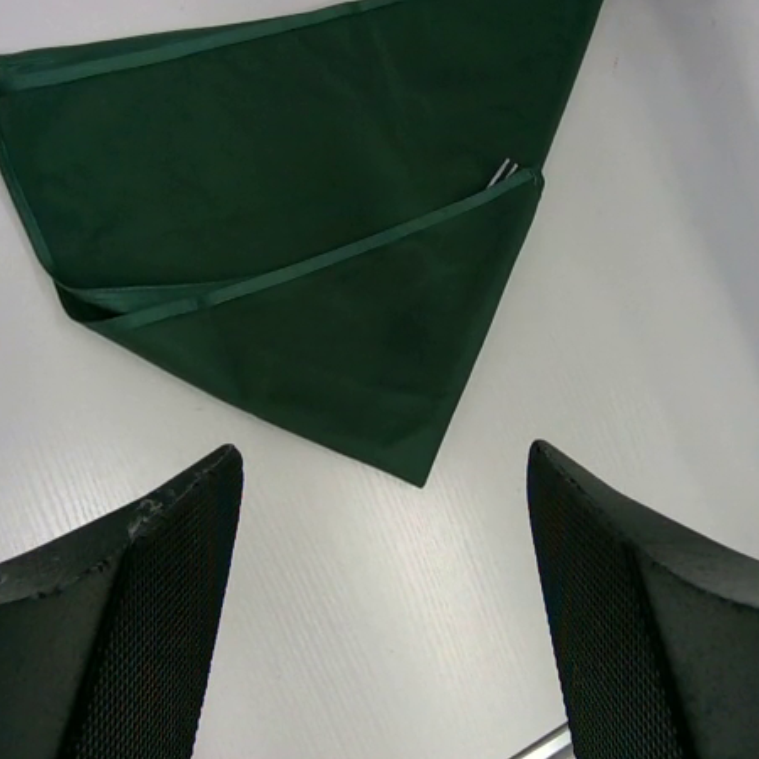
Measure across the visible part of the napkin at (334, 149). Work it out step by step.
True size ≈ 30.8 cm
Opposite edges: (76, 45), (528, 228)
Apparent size = sqrt((528 - 76)^2 + (228 - 45)^2) = 488 px
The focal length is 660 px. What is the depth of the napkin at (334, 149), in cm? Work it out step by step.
Depth = focal length * true size / apparent size = 660 * 30.8 / 488 = 41.7 cm
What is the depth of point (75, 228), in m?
0.38
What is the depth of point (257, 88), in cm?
41.9
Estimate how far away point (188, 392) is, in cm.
39.7
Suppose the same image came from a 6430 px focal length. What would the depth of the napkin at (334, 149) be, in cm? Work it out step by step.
Depth = focal length * true size / apparent size = 6430 * 30.8 / 488 = 405.8 cm
